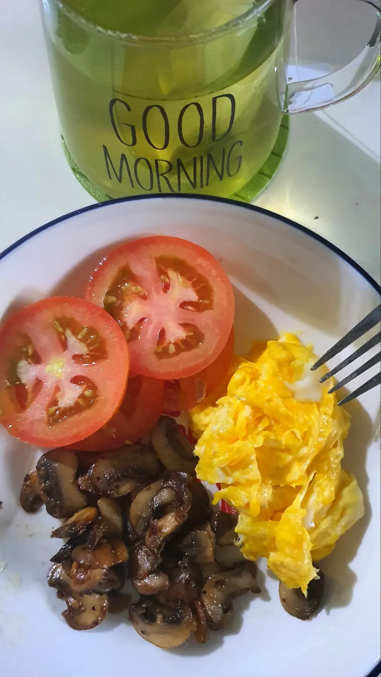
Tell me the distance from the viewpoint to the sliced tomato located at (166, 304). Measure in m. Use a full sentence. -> The camera's distance to the sliced tomato located at (166, 304) comes out to 0.30 metres.
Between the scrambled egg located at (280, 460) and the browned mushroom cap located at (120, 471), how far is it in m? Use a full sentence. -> The straight-line distance between the browned mushroom cap located at (120, 471) and the scrambled egg located at (280, 460) is 0.07 metres.
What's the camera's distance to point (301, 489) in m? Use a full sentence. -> The camera is separated from point (301, 489) by 0.30 metres.
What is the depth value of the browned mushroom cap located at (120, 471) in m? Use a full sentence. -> The estimated depth of the browned mushroom cap located at (120, 471) from the camera is 0.30 metres.
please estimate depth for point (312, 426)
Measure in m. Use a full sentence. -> The camera depth at point (312, 426) is 0.30 metres.
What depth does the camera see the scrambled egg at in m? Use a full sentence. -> The picture puts the scrambled egg at a depth of 0.30 metres.
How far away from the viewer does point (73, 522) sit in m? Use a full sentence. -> In camera coordinates, point (73, 522) has a depth of 0.29 metres.
